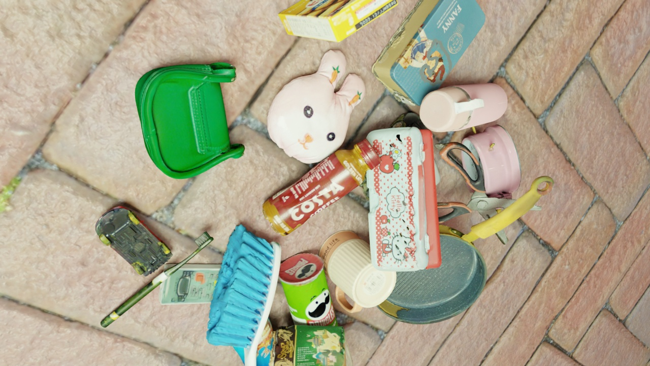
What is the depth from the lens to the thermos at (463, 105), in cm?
69.7
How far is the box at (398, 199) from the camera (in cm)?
67.5
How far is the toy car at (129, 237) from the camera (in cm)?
58.4
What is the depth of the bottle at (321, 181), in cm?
64.6
